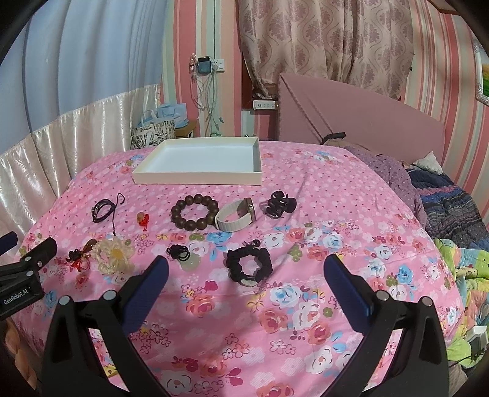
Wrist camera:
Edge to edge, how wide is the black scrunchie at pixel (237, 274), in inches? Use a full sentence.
Side to side, the width of the black scrunchie at pixel (237, 274) is about 2.4 in.
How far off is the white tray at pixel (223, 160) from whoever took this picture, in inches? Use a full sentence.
The camera sees the white tray at pixel (223, 160) at a depth of 21.1 in.
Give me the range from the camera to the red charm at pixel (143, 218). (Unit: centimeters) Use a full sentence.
The camera is separated from the red charm at pixel (143, 218) by 33.4 cm.
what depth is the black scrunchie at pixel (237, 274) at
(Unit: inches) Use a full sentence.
Measured from the camera, the black scrunchie at pixel (237, 274) is 9.4 in away.
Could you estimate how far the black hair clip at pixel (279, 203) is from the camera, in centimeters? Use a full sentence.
From where the picture was taken, the black hair clip at pixel (279, 203) is about 33.8 cm away.
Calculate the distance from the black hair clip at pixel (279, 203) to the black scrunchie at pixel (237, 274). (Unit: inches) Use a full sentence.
The direct distance between the black hair clip at pixel (279, 203) and the black scrunchie at pixel (237, 274) works out to 6.1 in.
